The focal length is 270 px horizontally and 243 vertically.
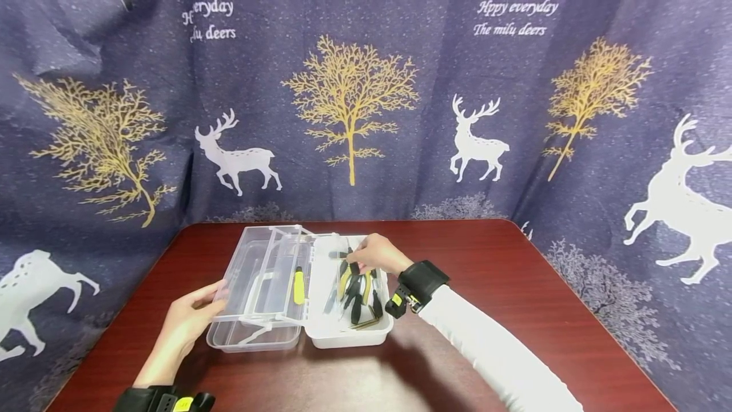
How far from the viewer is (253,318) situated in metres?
0.435

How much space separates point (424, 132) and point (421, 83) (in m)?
0.123

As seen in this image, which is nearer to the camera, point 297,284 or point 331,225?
point 297,284

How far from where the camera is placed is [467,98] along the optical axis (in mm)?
636

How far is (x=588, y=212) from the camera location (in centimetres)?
61.0

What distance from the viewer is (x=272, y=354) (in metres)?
0.488

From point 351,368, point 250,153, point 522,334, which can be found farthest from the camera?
point 250,153

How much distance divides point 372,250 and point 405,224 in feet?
1.402

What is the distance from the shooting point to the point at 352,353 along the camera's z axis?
0.510 m

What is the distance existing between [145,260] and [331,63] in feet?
2.103

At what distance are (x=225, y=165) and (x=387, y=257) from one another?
476 millimetres

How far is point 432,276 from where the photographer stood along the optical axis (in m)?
0.394

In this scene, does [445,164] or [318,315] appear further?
[445,164]

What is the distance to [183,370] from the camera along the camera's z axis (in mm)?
453

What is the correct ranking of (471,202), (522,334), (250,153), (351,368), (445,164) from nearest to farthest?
(351,368) → (522,334) → (250,153) → (445,164) → (471,202)

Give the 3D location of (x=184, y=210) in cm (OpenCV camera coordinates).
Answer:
(-50.8, 1.2, 74.3)

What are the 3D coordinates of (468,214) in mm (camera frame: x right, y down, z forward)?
(319, 29, 850)

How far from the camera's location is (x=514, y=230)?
837mm

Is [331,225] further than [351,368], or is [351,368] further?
[331,225]

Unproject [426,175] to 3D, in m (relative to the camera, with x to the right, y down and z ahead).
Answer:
(0.163, -0.095, 0.747)

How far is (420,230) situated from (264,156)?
52.2 cm

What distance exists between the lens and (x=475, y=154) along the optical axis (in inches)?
28.56

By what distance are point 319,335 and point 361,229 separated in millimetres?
432
